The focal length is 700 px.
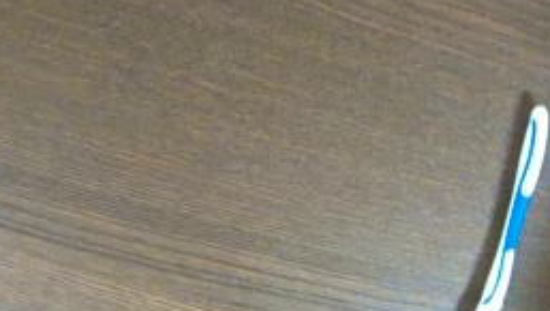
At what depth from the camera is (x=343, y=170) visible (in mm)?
391

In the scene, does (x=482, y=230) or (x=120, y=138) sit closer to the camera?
(x=120, y=138)

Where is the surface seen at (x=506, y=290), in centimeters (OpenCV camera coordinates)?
(12.8, 7.5, 40.4)

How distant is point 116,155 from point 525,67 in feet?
0.757

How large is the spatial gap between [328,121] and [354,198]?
0.045 m

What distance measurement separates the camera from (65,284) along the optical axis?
38.5 centimetres

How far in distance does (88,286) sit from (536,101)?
0.269 m

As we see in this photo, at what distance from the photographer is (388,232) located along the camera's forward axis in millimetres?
398

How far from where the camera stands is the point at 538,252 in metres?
0.407

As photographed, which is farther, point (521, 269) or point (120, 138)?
point (521, 269)

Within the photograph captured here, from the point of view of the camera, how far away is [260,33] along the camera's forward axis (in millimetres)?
377

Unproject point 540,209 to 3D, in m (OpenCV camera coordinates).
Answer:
(0.148, 0.029, 0.404)

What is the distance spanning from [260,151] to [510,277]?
159mm

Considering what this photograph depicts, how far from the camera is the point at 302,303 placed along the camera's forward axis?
399 millimetres

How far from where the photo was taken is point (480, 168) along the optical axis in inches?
15.66

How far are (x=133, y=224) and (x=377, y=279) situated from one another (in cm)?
14.0

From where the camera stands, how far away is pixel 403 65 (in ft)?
1.268

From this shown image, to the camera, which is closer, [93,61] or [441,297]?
[93,61]

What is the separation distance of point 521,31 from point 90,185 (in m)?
0.252

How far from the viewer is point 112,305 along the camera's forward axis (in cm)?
38.9

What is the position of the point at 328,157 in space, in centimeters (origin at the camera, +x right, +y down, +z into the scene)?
(2.9, 0.1, 38.9)
